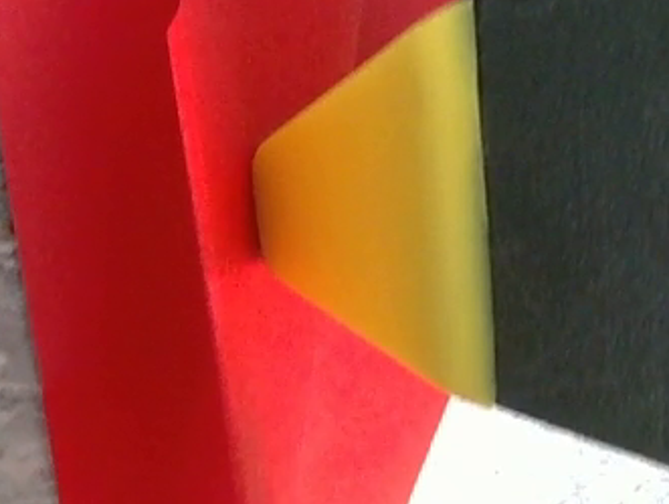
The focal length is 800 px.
Prompt: Work out how far the spot at pixel 445,209 is from the camera's viewpoint. Roughly is fine. Tell me briefly.
Response: Approximately 68 mm.

Prompt: Between the spot at pixel 617,173 and the spot at pixel 445,209, what's the distance? Roughly is fine. Tell me briefly.
Response: Roughly 15 mm.

Prompt: Is the gap between the camera and the spot at pixel 617,173 smaller than 90 mm?
Response: Yep.

Prompt: what is distance of the spot at pixel 47,448 to the camera
Roughly is fine. Tell me briefly.
Response: Roughly 104 mm.

Prompt: which of the spot at pixel 324,79 and the spot at pixel 395,67 does the camera see from farther away
Tell me briefly.
Response: The spot at pixel 324,79, by depth.

Prompt: Distance of the spot at pixel 516,332 from the lens? Roughly is fine. Tell me briefly.
Response: Around 69 mm.

Prompt: Estimate depth: the spot at pixel 504,1. Roughly is fine. Tell me briefly.
Response: 66 mm or so.

